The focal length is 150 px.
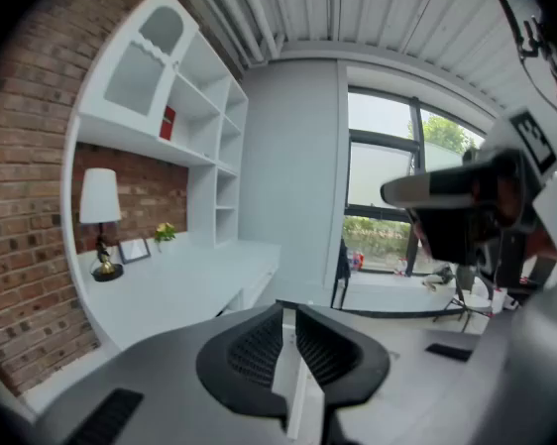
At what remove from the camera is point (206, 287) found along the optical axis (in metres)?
0.465

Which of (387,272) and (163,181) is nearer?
(163,181)

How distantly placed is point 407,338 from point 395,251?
1042 mm

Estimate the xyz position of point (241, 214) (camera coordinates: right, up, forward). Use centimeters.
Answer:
(-37.1, 8.0, 147.7)

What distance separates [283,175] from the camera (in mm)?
1360

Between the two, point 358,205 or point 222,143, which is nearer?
point 222,143

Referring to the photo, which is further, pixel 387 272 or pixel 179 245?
pixel 387 272

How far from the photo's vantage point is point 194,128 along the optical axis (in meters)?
0.841

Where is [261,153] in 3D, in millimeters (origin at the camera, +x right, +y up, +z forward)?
(-172, 670, 1378)

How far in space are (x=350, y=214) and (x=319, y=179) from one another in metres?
0.596

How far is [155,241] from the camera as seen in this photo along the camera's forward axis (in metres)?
0.704

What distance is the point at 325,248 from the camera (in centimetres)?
135.7

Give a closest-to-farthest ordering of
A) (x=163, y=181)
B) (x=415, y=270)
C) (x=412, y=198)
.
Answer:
(x=412, y=198) → (x=163, y=181) → (x=415, y=270)

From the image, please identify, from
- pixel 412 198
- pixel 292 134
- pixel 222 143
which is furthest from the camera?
pixel 292 134

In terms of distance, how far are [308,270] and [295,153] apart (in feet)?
3.704

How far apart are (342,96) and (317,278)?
6.127 feet

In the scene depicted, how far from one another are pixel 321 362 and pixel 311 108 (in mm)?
1708

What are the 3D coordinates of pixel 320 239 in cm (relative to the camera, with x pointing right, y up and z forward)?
(39.4, -15.7, 135.8)

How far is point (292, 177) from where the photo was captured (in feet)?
4.416

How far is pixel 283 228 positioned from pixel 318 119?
110.6 centimetres

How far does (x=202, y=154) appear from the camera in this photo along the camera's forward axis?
84.8 cm

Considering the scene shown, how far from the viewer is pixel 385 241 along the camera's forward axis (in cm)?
155.6

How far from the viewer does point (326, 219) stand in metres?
1.331
